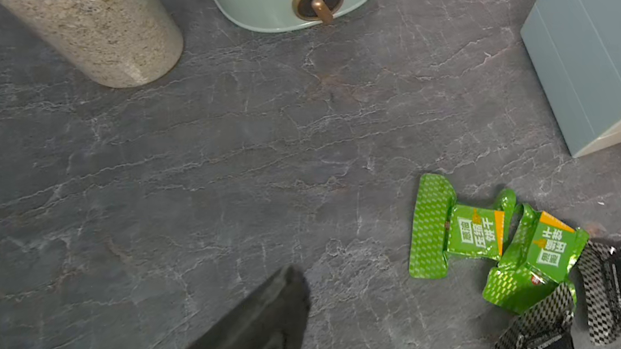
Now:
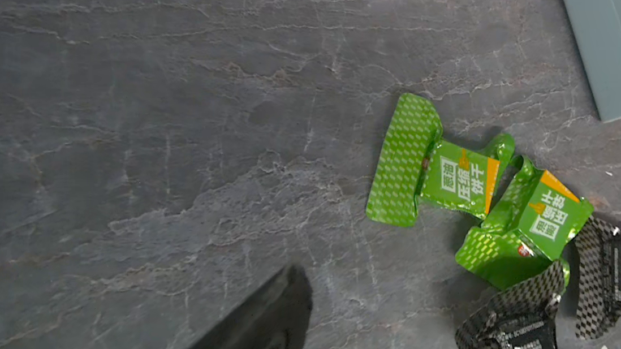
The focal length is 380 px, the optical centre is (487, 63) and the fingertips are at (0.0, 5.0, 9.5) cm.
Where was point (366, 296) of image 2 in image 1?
[419, 338]
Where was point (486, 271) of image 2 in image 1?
[510, 303]
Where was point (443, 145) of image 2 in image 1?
[458, 208]
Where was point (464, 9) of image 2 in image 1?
[459, 97]
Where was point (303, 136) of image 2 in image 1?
[355, 223]
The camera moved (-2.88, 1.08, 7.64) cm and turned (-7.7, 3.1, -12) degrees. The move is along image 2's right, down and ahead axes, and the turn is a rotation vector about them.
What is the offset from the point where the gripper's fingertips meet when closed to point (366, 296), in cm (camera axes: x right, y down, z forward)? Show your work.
In image 1: (419, 338)
Lens distortion: small, but non-square pixels can throw off triangulation
Depth: about 19.8 cm
Right of the camera: about -6.3 cm
Down from the camera: about 11.4 cm
Offset = (right, down, depth) - fingertips = (-6.3, 11.4, 19.8) - (0.0, 5.0, 9.5) = (-6.3, 6.4, 10.3) cm
If I closed now, would that point be between the fingertips? no
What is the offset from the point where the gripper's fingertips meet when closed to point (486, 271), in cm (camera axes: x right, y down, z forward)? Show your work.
In image 1: (510, 303)
Lens distortion: small, but non-square pixels can throw off triangulation
Depth: about 21.8 cm
Right of the camera: about -0.1 cm
Down from the camera: about 11.1 cm
Offset = (right, down, depth) - fingertips = (-0.1, 11.1, 21.8) - (0.0, 5.0, 9.5) = (-0.1, 6.1, 12.3) cm
If I closed now, would that point be between the fingertips? no
